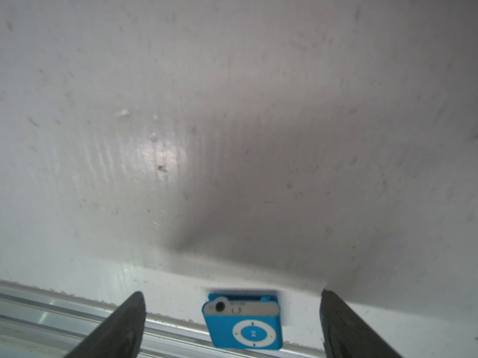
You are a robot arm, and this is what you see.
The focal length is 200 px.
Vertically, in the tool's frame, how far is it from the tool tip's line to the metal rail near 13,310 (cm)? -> 5.5 down
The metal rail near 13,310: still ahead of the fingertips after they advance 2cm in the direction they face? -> Yes.
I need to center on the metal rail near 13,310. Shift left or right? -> left
